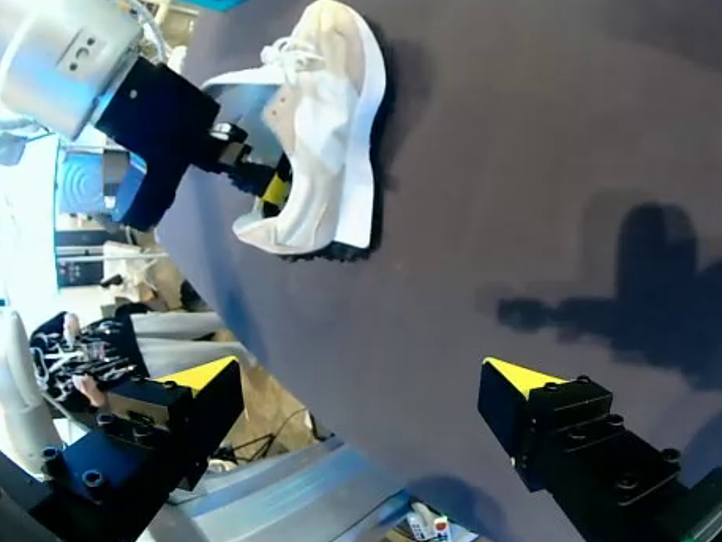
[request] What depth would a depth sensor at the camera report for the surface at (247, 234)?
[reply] Looking through the camera, the surface at (247, 234) is about 28.0 cm away.
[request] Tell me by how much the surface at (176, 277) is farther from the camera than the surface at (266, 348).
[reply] Seen from the camera, the surface at (176, 277) lies further off than the surface at (266, 348) by about 268.4 cm.
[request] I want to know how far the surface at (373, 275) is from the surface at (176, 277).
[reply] The actual distance between the surface at (373, 275) and the surface at (176, 277) is close to 346.8 cm.
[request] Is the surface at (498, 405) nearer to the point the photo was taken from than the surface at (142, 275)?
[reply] yes
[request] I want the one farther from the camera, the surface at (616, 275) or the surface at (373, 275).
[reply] Comparing how far the surface at (616, 275) and the surface at (373, 275) are from the camera, the farther is the surface at (373, 275).
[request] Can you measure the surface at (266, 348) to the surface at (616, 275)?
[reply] The actual distance between the surface at (266, 348) and the surface at (616, 275) is close to 46.4 cm.
